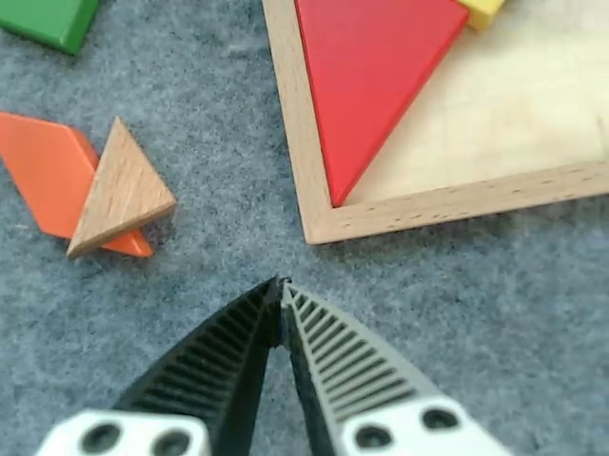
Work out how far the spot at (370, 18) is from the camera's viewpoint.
13 centimeters.
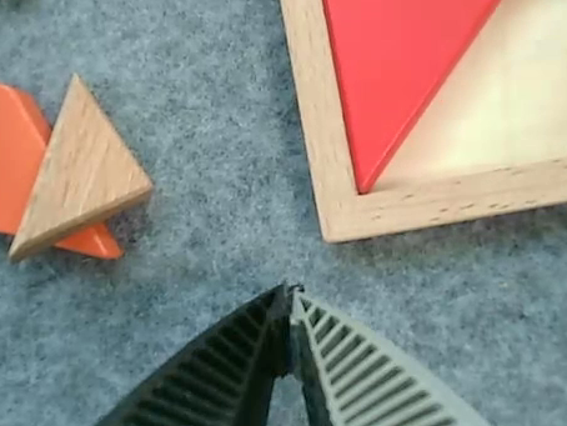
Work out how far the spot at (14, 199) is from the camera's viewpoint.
14 centimeters.
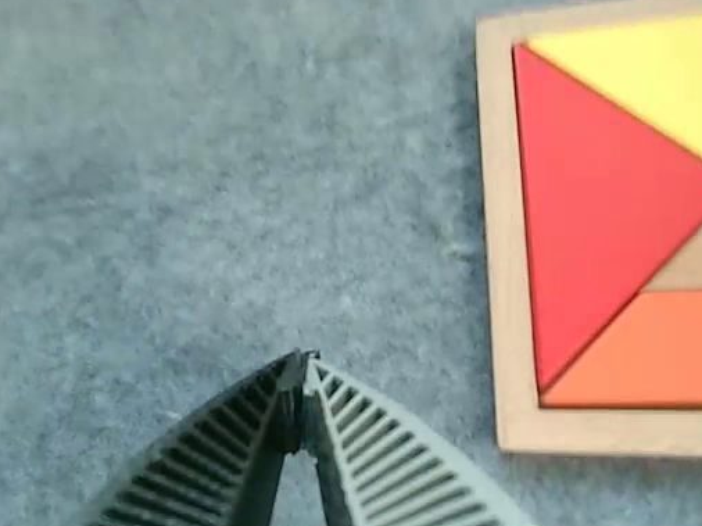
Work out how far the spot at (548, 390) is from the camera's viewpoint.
15 centimeters.
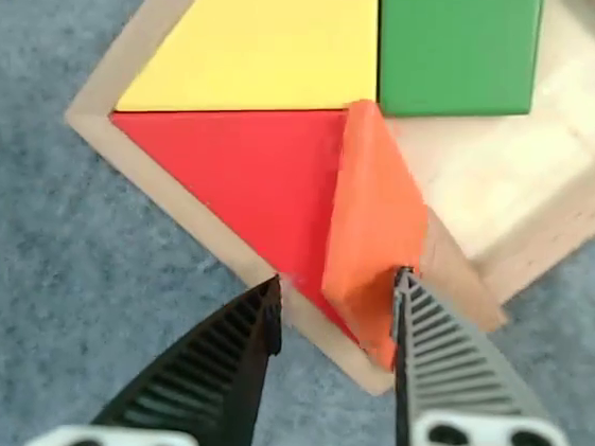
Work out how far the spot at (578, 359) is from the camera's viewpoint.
14 centimeters.
